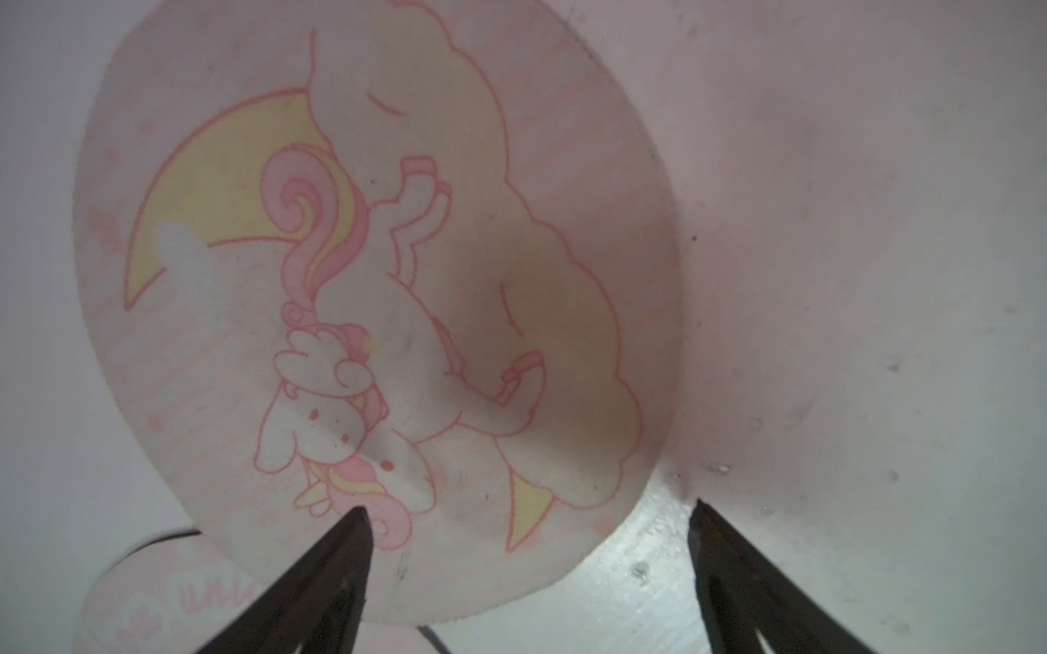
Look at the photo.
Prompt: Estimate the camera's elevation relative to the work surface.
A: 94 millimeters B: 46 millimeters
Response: A

